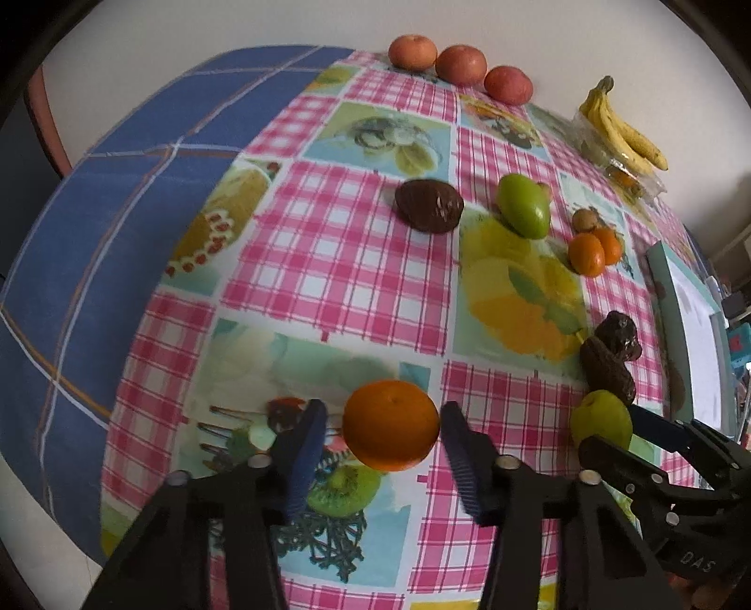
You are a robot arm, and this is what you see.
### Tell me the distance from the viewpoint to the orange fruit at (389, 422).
10.1 cm

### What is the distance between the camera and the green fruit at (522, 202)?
16.8 cm

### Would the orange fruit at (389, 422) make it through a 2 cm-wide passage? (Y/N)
N

